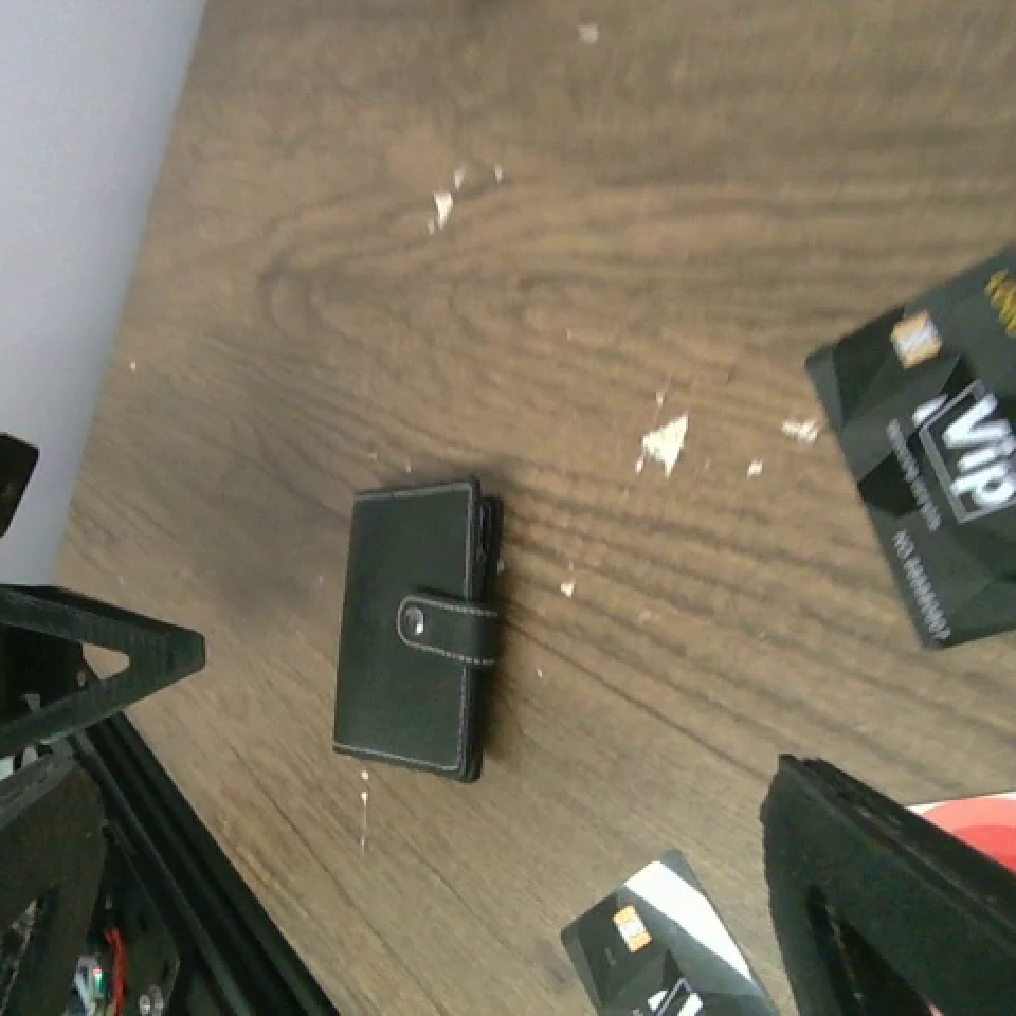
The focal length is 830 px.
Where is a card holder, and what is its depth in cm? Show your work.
Location: (420, 619)
Edge pixels: (407, 764), (434, 486)
Size in the image = sqrt((434 - 407)**2 + (764 - 486)**2) = 279 px
Actual size ~ 10.2 cm
Distance from the camera = focal length * actual size / size in the image = 830 * 10.2 / 279 = 30.3 cm
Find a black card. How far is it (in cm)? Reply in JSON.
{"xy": [962, 407], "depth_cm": 19.9}
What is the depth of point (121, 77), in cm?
64.0
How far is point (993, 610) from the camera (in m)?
0.188
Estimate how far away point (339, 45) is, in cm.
44.5
